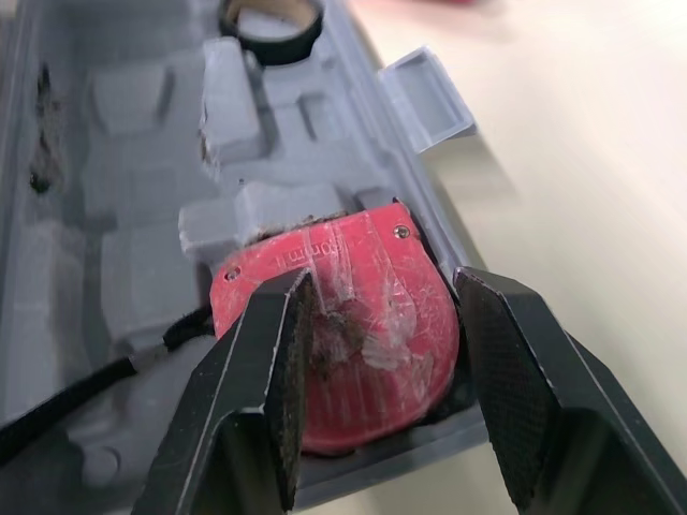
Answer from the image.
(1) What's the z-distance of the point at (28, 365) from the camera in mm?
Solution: 102 millimetres, roughly.
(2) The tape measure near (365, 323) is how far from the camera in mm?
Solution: Somewhere near 100 millimetres.
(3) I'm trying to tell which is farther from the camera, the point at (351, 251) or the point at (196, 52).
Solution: The point at (196, 52) lies farther out.
